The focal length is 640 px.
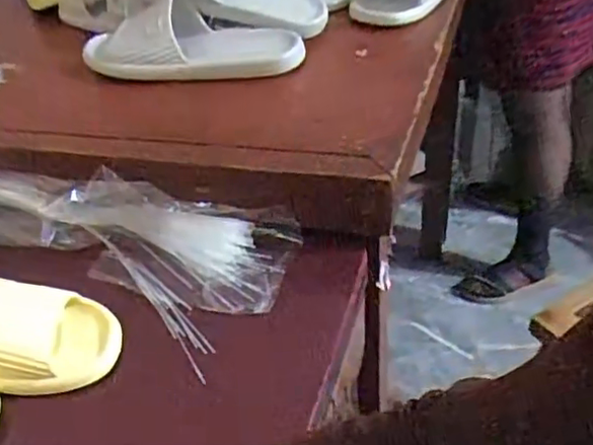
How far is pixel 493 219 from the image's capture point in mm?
1767

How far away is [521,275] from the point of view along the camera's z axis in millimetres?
1638

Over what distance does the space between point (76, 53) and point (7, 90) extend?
100 mm

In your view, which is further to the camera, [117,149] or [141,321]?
[117,149]

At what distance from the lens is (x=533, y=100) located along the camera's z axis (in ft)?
4.543

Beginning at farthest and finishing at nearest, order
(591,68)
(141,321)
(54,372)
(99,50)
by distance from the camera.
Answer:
1. (591,68)
2. (99,50)
3. (141,321)
4. (54,372)

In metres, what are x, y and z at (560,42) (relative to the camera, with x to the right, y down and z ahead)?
(0.500, -0.344, 1.301)

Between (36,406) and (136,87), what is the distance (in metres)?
0.411

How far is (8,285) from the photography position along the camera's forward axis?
530 millimetres

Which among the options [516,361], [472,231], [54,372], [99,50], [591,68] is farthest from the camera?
[472,231]

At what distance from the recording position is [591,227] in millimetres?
1637

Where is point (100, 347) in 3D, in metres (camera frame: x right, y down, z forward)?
(-0.162, 0.103, 0.513)

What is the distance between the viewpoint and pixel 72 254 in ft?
2.043

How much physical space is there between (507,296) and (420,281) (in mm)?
222

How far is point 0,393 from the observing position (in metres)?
0.481

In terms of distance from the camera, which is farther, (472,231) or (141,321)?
(472,231)

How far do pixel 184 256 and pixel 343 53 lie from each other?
13.01 inches

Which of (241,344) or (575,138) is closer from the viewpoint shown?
(241,344)

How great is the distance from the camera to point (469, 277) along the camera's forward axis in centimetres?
162.8

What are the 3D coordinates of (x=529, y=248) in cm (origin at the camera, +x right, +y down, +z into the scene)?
(56.6, 6.7, 163.1)

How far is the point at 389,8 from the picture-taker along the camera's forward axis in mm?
829

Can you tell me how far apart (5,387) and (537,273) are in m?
1.420

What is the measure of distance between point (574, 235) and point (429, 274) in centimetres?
35.9
